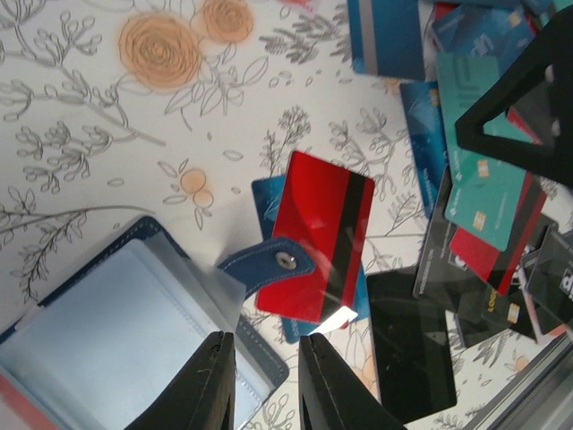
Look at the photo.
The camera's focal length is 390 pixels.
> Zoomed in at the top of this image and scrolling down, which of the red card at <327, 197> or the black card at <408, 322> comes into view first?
the red card
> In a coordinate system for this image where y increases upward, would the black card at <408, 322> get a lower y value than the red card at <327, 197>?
yes
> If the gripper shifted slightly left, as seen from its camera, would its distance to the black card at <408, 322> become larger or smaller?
larger
